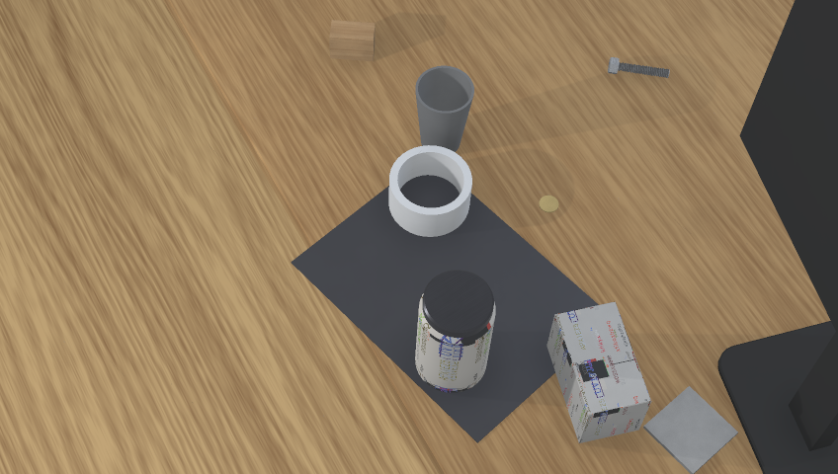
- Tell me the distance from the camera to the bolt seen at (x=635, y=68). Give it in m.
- 1.70 m.
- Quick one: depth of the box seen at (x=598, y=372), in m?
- 1.41 m.
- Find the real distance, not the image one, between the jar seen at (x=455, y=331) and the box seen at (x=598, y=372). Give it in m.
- 0.17 m.
